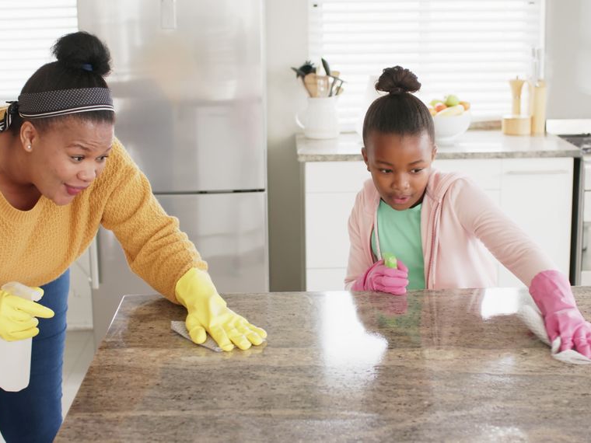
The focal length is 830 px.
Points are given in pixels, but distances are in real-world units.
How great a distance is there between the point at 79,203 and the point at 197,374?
62 cm

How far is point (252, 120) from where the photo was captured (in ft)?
10.3

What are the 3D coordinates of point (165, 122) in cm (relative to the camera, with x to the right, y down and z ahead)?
(-49, -37, 313)

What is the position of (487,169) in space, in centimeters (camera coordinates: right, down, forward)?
(74, -20, 323)

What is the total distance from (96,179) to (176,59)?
141 cm

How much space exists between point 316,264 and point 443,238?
147cm

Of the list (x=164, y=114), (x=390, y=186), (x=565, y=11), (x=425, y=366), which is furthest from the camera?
(x=565, y=11)

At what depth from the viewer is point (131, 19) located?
120 inches

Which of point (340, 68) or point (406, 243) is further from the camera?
point (340, 68)

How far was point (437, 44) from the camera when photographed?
3.78m

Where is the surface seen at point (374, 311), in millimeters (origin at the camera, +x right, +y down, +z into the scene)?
(150, 171, 1590)

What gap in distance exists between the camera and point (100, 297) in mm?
3293

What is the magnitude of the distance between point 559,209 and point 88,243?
2.01m

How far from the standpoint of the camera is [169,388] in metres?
1.27

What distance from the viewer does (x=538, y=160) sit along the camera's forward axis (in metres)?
3.22

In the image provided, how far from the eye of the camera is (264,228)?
326 cm

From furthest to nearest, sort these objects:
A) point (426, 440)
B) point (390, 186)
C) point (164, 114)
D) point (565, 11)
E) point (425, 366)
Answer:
1. point (565, 11)
2. point (164, 114)
3. point (390, 186)
4. point (425, 366)
5. point (426, 440)

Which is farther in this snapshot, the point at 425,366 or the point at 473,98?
the point at 473,98

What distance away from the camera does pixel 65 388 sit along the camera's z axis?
10.3 ft

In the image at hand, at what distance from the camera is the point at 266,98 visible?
3.73 meters

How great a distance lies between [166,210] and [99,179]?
1428 millimetres

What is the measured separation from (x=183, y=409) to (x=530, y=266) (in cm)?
74

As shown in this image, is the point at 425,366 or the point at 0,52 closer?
the point at 425,366
